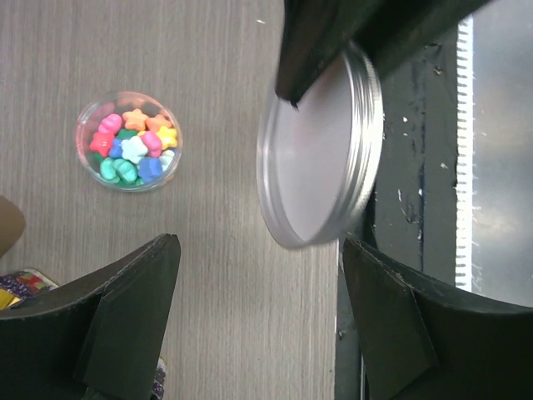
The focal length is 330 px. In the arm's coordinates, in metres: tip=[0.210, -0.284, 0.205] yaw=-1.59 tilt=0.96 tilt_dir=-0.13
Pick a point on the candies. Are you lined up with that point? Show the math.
Candies: pixel (134, 149)
Going straight down, the gripper lands at: (233, 234)
Gap right in the picture ≈ -0.087 m
Gap up in the picture ≈ 0.073 m
Picture right, in the arm's axes = (cos(yaw), sin(yaw)) = (cos(-1.59), sin(-1.59)) = (-0.019, -1.000)
Picture up, in the arm's axes = (-sin(yaw), cos(yaw)) = (1.000, -0.019)
Move = gap right × picture right + gap up × picture up = -0.087 × (-0.019, -1.000) + 0.073 × (1.000, -0.019) = (0.075, 0.086) m
Target = tip + move = (0.210, -0.284) + (0.075, 0.086) = (0.285, -0.198) m
Length of the move = √(0.075² + 0.086²) = 0.114 m
Lined up (within 0.02 m)? 0.114 ≥ 0.02, so no
